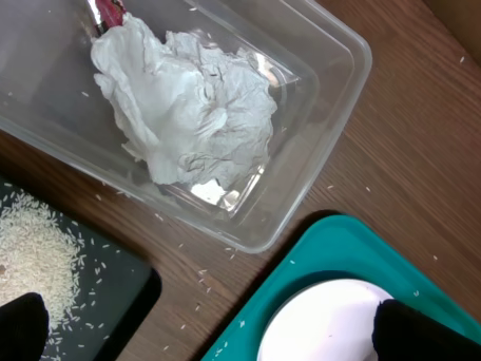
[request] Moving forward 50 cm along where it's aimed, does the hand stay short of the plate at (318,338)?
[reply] Nope.
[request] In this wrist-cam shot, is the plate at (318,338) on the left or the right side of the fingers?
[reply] Right.
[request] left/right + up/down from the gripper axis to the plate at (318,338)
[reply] 12.3 cm to the right, then 25.7 cm down.
